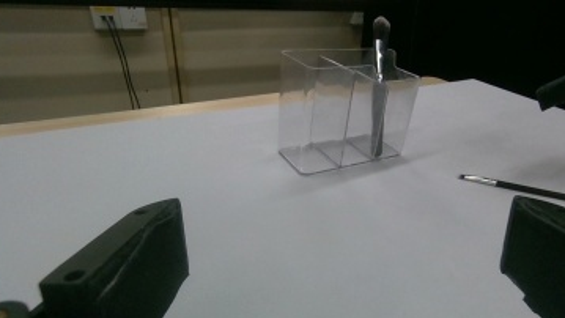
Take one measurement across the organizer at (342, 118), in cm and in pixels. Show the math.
Actual size ≈ 13.7 cm
Opposite edges: (279, 111), (419, 80)
Apparent size = √((419 - 279)² + (111 - 80)²) = 143 px
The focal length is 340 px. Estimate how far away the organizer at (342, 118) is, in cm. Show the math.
Distance = focal length × actual size / apparent size = 340 × 13.7 / 143 = 32.6 cm
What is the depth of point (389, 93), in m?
0.318
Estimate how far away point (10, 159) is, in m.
0.303
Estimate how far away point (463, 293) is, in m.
0.220
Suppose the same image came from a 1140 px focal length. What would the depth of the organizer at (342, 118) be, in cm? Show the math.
Distance = focal length × actual size / apparent size = 1140 × 13.7 / 143 = 109.2 cm
